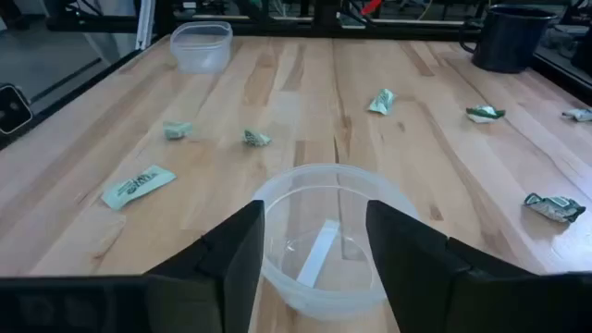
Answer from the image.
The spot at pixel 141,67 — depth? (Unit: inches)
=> about 20.3 inches
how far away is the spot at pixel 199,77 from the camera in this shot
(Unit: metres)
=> about 0.486 metres
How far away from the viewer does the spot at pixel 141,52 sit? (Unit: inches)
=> about 22.9 inches
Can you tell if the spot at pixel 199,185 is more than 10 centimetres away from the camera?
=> yes
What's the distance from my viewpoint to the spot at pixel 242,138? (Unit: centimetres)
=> about 34.9 centimetres
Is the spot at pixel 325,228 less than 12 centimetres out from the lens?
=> no
